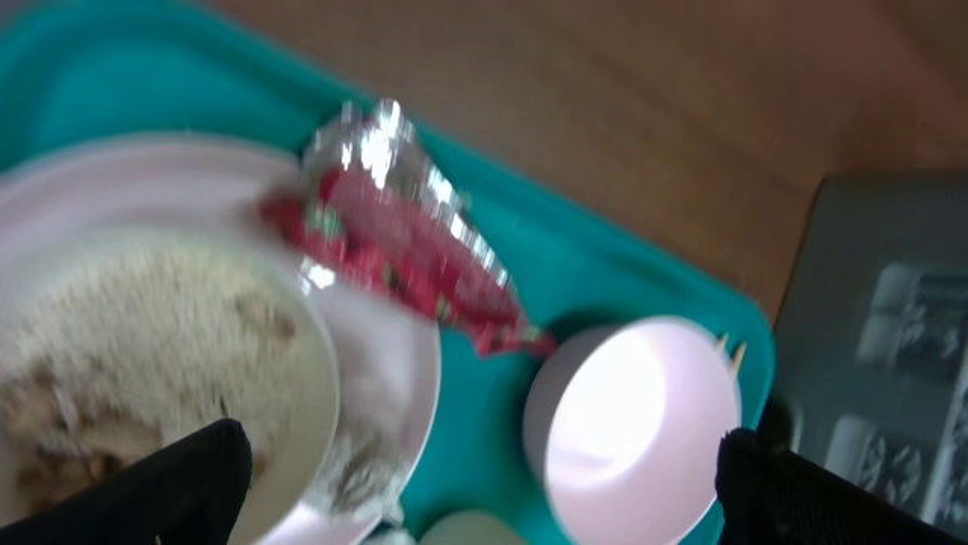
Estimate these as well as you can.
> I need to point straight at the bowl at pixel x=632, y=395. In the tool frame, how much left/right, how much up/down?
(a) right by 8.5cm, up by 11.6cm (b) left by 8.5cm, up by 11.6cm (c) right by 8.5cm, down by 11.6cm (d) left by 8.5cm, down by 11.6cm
c
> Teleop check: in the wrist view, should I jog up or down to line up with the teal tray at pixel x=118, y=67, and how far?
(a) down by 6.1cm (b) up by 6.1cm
b
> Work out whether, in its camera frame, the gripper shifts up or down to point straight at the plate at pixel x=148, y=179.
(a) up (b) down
a
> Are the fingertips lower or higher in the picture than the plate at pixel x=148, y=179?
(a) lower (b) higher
a
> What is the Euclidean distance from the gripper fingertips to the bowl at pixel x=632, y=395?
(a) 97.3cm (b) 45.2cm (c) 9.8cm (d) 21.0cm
d
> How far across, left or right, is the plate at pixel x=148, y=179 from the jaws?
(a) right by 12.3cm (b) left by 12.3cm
b
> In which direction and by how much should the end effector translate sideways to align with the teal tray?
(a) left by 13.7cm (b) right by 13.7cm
a
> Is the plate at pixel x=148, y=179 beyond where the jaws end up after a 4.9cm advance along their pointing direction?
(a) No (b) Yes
b
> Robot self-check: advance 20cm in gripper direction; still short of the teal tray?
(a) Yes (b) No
b
